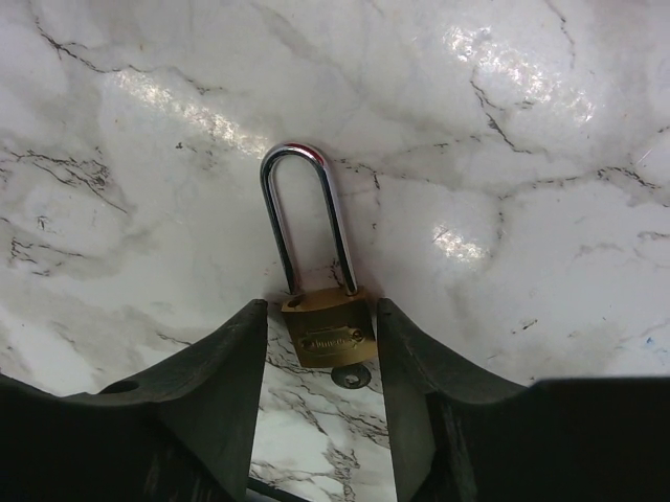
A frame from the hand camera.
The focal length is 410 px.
From the viewpoint of this photo, the surface at (599, 396) is 3.3 cm away.
Measured from the camera, the surface at (381, 181) is 13.1 cm away.
The surface at (599, 396) and the surface at (559, 155) are 10.9 cm apart.
The surface at (559, 155) is at a depth of 12.3 cm.
The distance from the camera to the surface at (374, 269) is 14.5 cm.
When the surface at (53, 382) and the surface at (459, 146) are compared by distance to the camera, the closer is the surface at (459, 146).
In camera coordinates, the surface at (287, 361) has a depth of 16.6 cm.
